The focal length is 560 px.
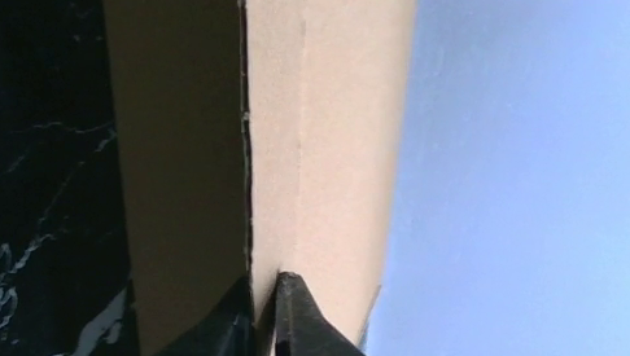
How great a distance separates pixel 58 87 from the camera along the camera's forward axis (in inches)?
5.93

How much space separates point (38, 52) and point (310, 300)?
0.309 feet

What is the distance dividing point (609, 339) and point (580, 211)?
0.181 m

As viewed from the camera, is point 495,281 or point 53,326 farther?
point 495,281

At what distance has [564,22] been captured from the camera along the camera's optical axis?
1.974 feet

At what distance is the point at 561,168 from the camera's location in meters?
0.652

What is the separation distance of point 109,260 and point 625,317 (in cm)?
69.2

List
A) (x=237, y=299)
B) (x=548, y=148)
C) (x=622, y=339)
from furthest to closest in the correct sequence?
(x=622, y=339), (x=548, y=148), (x=237, y=299)

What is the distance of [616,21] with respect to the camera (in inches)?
23.12

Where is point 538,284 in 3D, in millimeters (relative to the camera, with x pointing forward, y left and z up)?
(709, -281, -135)

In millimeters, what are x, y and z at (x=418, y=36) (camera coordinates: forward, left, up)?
(652, -116, 158)

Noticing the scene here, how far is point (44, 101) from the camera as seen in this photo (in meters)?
0.146

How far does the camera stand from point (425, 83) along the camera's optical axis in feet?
2.187

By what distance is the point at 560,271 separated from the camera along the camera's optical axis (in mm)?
695

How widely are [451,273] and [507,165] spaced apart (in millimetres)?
165

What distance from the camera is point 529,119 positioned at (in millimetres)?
644

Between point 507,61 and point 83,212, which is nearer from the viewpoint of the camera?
point 83,212

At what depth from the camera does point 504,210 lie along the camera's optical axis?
68.9 cm

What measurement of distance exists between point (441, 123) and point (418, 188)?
88 mm

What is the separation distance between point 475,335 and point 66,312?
68.7cm

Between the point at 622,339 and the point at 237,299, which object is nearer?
the point at 237,299

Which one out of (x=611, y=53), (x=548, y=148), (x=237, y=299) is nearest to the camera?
(x=237, y=299)

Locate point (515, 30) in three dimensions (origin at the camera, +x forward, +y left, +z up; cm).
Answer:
(61.9, -21.3, 15.6)
